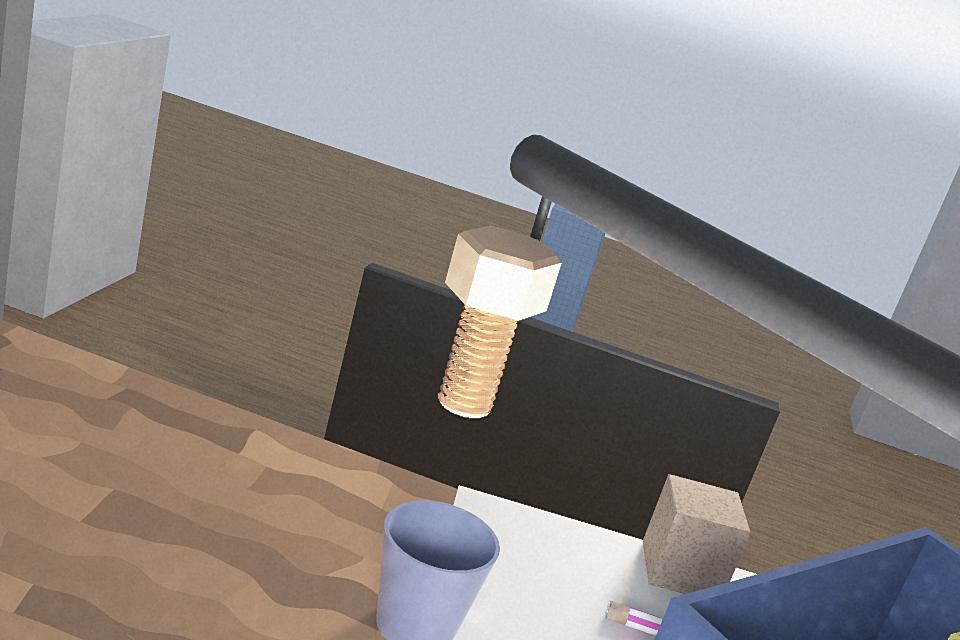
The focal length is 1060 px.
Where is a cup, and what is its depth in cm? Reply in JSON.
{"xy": [425, 588], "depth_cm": 70.3}
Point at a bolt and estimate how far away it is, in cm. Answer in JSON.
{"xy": [494, 302], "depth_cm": 20.8}
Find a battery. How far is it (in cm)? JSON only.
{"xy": [633, 617], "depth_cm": 81.9}
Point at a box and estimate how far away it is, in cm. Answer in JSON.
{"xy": [694, 536], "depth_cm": 86.5}
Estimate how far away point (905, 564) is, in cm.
83.6
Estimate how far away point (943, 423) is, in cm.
15.2
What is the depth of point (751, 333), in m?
4.530
